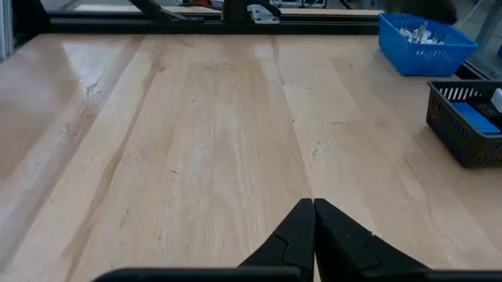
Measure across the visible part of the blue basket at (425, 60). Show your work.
True span ≈ 15.5 cm
Edge pixels: (379, 43), (473, 49)
Span in pixels = √((473 − 379)² + (49 − 43)²) = 94 px
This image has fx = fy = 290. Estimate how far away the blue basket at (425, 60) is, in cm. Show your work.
Depth = focal length × true span / span in pixels = 290 × 15.5 / 94 = 47.8 cm
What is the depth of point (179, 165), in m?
0.29
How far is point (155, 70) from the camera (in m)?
0.44
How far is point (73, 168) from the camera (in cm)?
28.3
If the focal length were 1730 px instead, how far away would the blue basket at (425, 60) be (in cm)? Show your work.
Depth = focal length × true span / span in pixels = 1730 × 15.5 / 94 = 285.3 cm
